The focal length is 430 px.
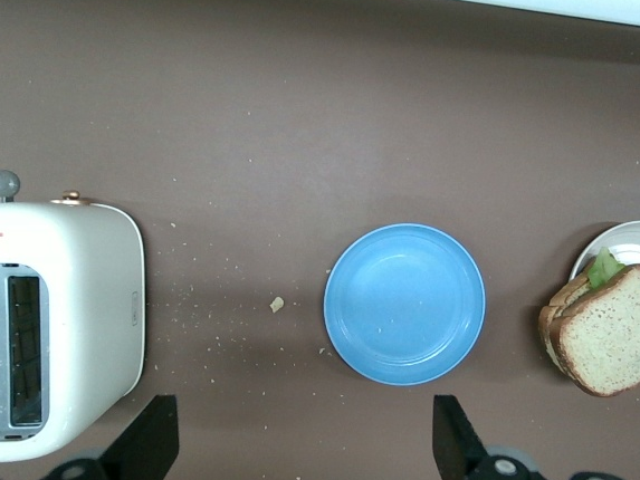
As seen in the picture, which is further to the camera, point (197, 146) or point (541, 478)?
point (197, 146)

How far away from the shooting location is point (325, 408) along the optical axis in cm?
54.4

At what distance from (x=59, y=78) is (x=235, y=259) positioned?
29.4cm

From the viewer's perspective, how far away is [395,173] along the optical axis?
535 mm

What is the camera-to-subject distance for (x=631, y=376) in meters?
0.47

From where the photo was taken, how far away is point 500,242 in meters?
0.54

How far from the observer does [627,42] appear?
0.54 meters

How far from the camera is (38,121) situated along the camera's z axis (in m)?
0.51

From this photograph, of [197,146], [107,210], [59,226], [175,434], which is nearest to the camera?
[175,434]

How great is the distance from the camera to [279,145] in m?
0.53

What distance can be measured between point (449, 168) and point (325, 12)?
24.2 cm

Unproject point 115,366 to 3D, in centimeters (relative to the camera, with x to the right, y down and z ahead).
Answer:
(-20.7, 12.8, 44.2)

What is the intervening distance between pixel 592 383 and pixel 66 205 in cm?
57.9

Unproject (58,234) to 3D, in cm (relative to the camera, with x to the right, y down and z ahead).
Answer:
(-21.8, -0.4, 36.6)

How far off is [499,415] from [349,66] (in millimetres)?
486

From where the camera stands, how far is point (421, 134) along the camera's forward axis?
1.751 feet

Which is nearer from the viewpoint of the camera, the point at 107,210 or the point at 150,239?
the point at 107,210

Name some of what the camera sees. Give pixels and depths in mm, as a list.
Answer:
- sandwich (619,330): 473 mm
